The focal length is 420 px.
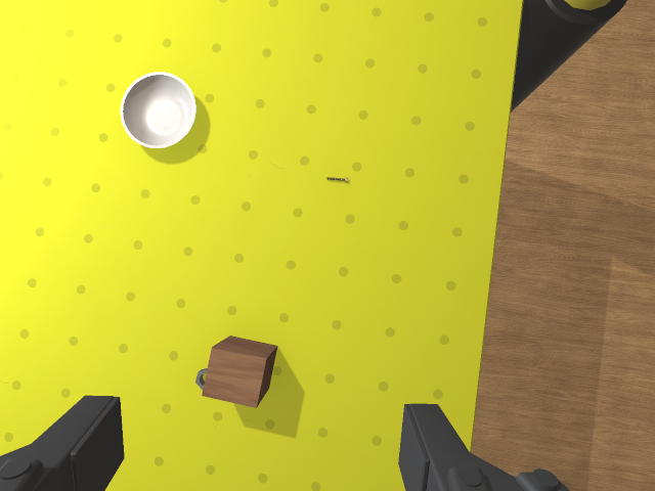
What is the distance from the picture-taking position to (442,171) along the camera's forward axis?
44.4cm

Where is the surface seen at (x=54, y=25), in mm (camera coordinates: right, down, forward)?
(-308, -249, 475)

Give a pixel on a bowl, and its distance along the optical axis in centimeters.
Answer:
[158, 109], 46.0 centimeters

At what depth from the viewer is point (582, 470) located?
106.5 cm

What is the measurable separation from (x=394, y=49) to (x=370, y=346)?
1.042 feet

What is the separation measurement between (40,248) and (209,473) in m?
0.31

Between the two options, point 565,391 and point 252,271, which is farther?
point 565,391

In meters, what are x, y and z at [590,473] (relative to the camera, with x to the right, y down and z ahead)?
(0.664, 0.576, 1.064)

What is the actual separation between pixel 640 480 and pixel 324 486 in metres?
1.06

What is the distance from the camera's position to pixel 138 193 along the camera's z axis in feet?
1.51

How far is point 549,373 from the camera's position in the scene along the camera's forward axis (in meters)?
1.08

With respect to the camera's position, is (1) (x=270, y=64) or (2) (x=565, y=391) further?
(2) (x=565, y=391)

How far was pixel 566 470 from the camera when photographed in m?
1.07

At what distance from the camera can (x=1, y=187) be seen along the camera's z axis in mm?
471

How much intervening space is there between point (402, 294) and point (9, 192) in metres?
0.45

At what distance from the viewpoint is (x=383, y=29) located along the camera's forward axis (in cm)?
45.3

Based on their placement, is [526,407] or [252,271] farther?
[526,407]

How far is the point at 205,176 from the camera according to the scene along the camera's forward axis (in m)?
0.46

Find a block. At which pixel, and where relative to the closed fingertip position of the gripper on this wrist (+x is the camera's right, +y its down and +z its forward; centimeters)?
(239, 370), offset (-6.4, 6.7, 27.8)
